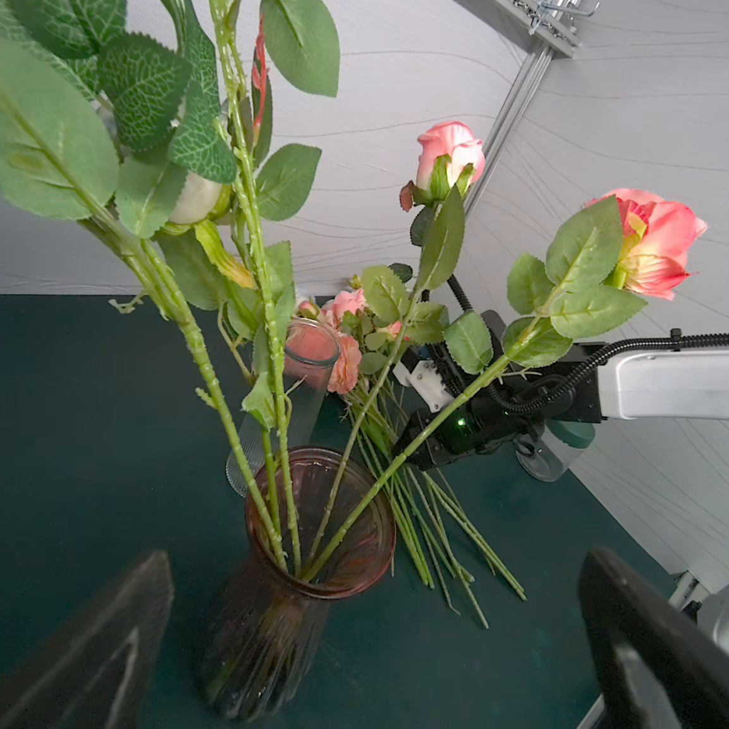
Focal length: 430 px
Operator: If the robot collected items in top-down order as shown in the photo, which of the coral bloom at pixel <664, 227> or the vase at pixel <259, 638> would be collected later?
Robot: The vase.
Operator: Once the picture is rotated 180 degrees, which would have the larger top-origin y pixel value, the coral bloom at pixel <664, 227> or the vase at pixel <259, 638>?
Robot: The coral bloom.
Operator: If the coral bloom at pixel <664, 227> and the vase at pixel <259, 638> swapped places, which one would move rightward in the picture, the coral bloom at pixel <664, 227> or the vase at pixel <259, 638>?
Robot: The vase.
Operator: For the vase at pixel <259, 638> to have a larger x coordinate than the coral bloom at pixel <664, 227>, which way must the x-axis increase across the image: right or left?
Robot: Left.
